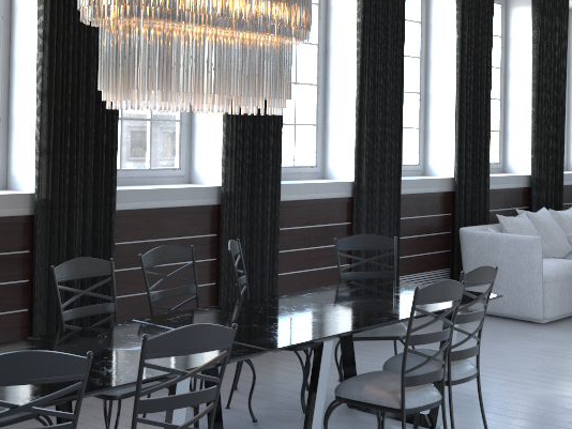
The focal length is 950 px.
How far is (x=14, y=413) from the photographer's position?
3093mm

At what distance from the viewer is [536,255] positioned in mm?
8173

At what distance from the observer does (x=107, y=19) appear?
379cm

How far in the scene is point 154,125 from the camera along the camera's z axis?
6.79 m

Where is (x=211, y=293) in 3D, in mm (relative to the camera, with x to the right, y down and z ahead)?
(-530, 558, 6836)

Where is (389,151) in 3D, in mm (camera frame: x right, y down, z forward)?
(894, -548, 8199)

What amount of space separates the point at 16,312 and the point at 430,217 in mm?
4354

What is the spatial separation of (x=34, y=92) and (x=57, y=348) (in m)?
2.23

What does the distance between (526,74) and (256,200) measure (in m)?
4.49

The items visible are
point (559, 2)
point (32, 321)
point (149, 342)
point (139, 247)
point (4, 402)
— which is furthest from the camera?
point (559, 2)

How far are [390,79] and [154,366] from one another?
5447mm

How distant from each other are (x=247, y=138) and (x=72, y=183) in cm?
157

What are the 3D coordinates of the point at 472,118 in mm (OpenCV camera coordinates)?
(1810, -935, 9159)

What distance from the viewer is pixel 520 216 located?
9.25 metres

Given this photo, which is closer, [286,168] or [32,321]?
[32,321]

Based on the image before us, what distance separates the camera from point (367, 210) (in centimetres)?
803

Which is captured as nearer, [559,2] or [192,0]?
[192,0]

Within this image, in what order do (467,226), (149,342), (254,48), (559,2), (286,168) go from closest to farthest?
(149,342) → (254,48) → (286,168) → (467,226) → (559,2)

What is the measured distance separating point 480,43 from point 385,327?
4.31 meters

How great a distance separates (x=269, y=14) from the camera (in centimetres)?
430

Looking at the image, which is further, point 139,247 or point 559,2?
point 559,2

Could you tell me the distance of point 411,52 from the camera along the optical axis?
908 cm

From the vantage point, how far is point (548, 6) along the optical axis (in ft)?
33.3
